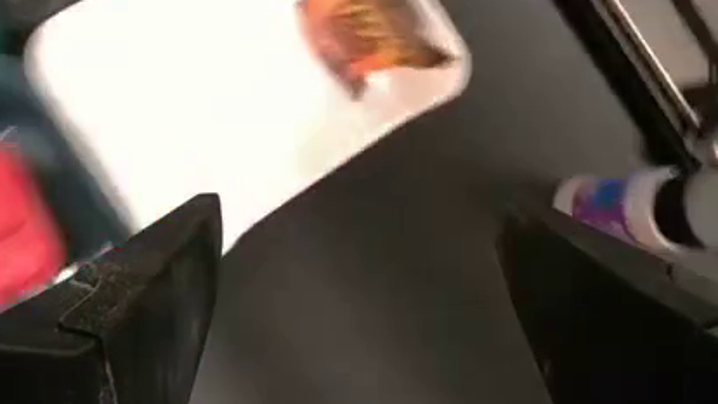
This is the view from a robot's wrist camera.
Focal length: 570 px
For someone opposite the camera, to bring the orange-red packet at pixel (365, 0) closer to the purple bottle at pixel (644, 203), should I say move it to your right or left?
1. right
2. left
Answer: 2.
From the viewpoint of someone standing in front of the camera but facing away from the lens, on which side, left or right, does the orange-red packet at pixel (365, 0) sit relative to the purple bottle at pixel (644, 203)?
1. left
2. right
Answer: 1.
